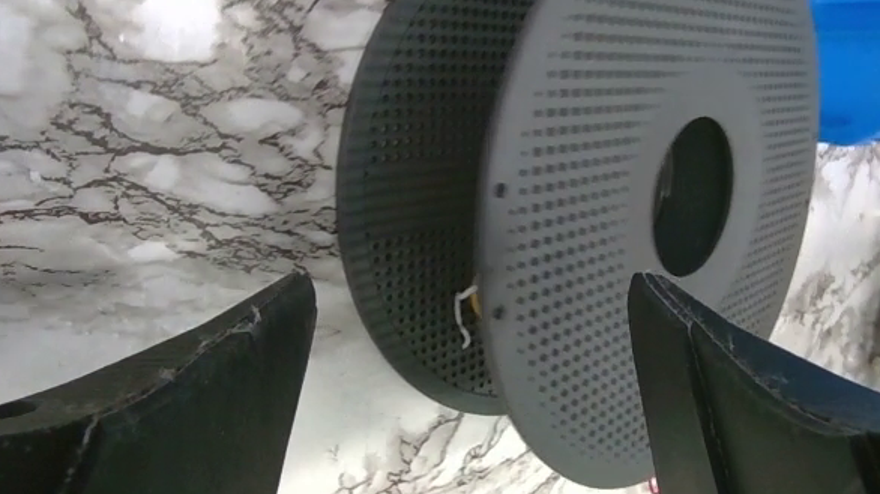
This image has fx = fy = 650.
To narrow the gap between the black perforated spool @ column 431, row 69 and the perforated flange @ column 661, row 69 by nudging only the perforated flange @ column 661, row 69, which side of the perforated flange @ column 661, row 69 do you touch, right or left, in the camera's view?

right

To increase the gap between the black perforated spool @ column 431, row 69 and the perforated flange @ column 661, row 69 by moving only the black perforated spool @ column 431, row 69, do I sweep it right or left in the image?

left

